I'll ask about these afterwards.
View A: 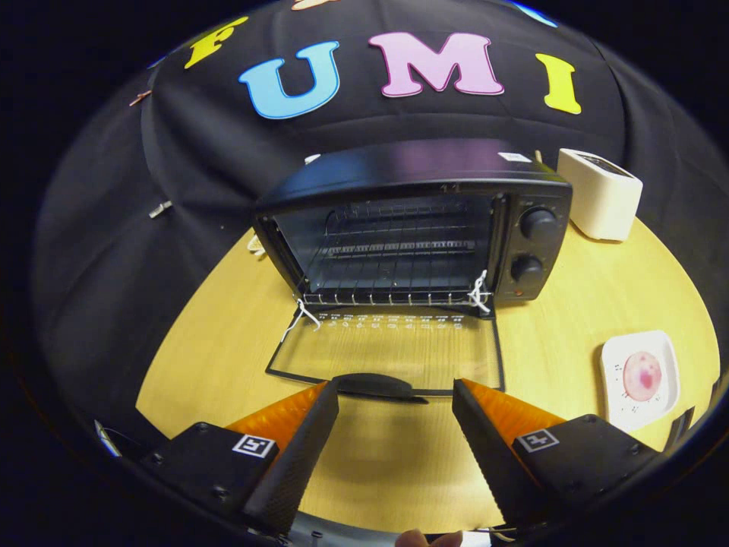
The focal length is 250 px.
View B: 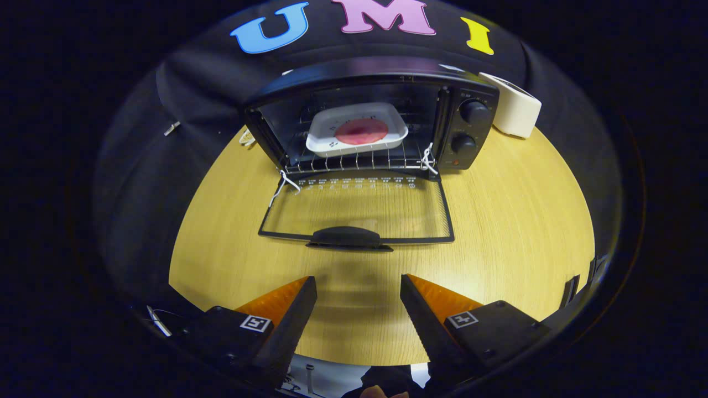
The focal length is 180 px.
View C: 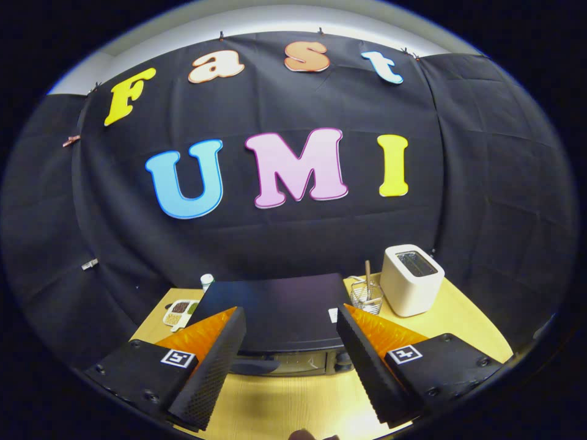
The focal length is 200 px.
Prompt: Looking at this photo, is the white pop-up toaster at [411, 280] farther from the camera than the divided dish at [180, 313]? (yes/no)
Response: No

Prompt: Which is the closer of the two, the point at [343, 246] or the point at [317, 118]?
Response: point at [317, 118]

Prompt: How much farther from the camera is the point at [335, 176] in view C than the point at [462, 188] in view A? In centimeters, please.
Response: 60.7

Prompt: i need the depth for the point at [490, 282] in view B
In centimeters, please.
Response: 19.3

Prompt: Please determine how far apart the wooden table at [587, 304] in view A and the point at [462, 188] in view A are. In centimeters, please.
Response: 27.6

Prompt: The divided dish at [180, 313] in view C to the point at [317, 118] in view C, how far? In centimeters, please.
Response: 100.0

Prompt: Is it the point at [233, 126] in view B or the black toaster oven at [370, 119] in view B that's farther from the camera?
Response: point at [233, 126] in view B

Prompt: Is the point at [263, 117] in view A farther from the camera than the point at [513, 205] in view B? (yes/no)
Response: Yes

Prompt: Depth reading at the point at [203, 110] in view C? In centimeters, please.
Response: 66.2

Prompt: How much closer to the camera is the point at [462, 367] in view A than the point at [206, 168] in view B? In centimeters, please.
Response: 39.3

